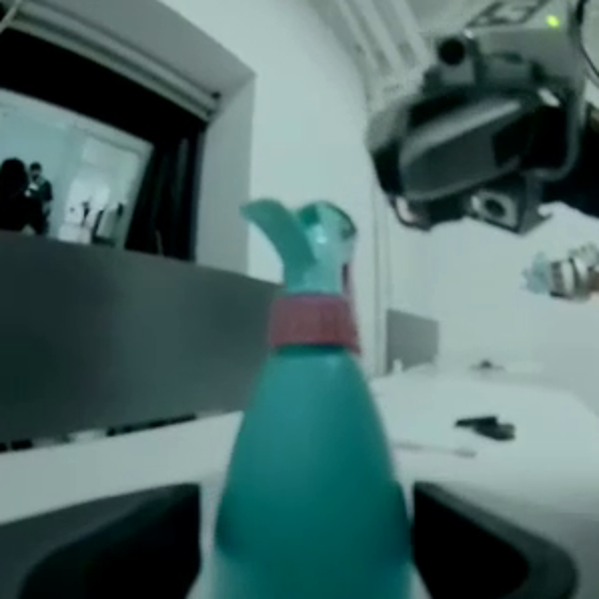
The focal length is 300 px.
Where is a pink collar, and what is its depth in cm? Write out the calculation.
Location: (313, 319)
Edges: (272, 320), (354, 324)
Size in pixels = sqrt((354 - 272)^2 + (324 - 320)^2) = 82 px
Actual size ≈ 2.5 cm
Depth = focal length * actual size / size in pixels = 300 * 2.5 / 82 = 9.1 cm
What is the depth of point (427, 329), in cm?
147.1
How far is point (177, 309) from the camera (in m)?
0.43
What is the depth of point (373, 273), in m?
1.62
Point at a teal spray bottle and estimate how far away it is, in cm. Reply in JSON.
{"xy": [307, 547], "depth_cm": 6.7}
